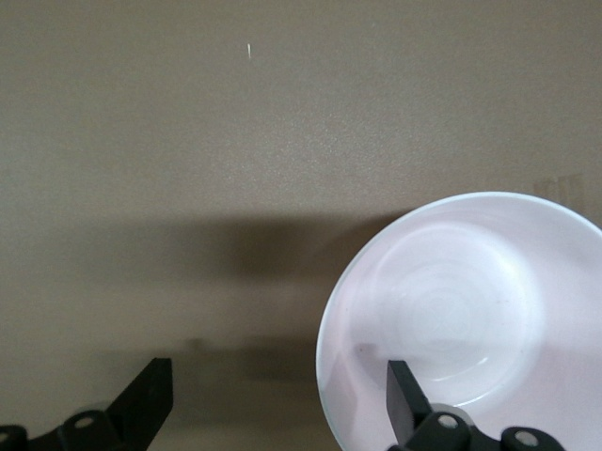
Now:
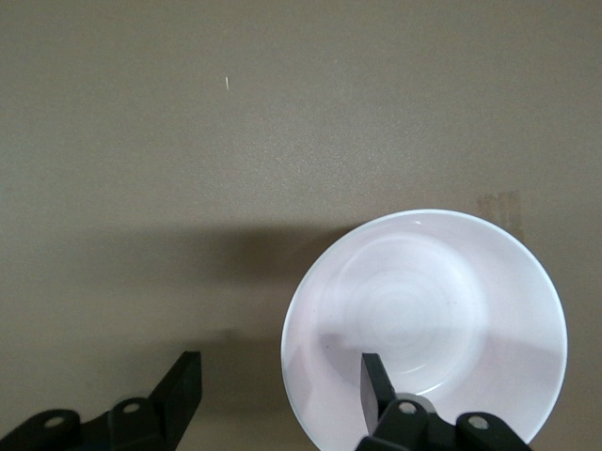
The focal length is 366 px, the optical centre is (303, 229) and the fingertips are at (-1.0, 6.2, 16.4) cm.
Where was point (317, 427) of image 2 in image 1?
[358, 445]
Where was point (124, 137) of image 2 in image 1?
[133, 113]
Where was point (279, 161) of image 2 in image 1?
[308, 139]
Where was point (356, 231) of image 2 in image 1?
[404, 218]
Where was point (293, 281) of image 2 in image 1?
[328, 276]
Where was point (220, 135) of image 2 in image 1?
[241, 110]
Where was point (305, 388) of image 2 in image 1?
[347, 402]
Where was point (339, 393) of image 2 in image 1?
[376, 403]
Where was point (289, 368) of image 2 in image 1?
[330, 380]
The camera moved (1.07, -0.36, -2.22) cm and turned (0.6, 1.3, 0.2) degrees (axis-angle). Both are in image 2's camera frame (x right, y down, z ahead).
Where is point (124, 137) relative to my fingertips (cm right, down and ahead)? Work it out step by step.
In image 1: (133, 113)
Lens distortion: small
Without the rotation = (133, 113) rotated by (-0.6, -1.3, -0.2) degrees = (123, 117)
Shift in y = 117 - 137 = -20 px
Pixels from centre = 117 - 229 = -112 px
Depth = (focal length * move down - pixels from centre * move ahead) / shift = (366 * (-0.36) - (-112) * (-2.22)) / (-20) = (-131.76 - 248.64) / (-20) = -380.4 / (-20) = 19.0 cm
Right of the camera ≈ -9.5 cm
Down from the camera ≈ -4.9 cm
From the fingertips = (right, down, depth) - fingertips = (-9.5, -4.9, 19.0) - (-1.0, 6.2, 16.4) = (-8.5, -11.1, 2.6) cm
Would closing now pinch that exact spot? no
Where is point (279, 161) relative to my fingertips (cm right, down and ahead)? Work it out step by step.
In image 1: (308, 139)
Lens distortion: small
Without the rotation = (308, 139) rotated by (-0.6, -1.3, -0.2) degrees = (299, 143)
Shift in x = 299 - 279 = 20 px
Pixels from centre = 299 - 303 = -4 px
Depth = (focal length * move right - pixels from centre * move ahead) / shift = (366 * 1.07 - (-4) * (-2.22)) / 20 = (391.62 - 8.88) / 20 = 382.74 / 20 = 19.1 cm
Right of the camera = (x - centre x) * depth / focal length = (279 - 303) * 19.1 / 366 = -1.3 cm
Down from the camera = (y - centre y) * depth / focal length = (161 - 229) * 19.1 / 366 = -3.5 cm
From the fingertips = (right, down, depth) - fingertips = (-1.3, -3.5, 19.1) - (-1.0, 6.2, 16.4) = (-0.3, -9.7, 2.7) cm
Would closing now pinch that exact spot? no
